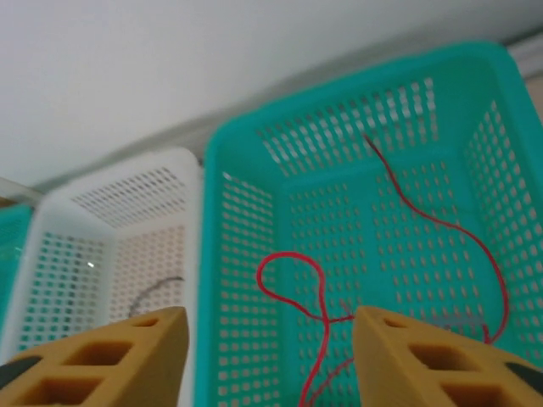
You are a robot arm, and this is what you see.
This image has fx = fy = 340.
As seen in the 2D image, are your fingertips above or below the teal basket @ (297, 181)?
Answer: Below.
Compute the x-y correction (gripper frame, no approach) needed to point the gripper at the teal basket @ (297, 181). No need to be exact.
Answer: 3 centimetres to the right / 8 centimetres down.
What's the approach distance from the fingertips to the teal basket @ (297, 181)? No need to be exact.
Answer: 29 centimetres.
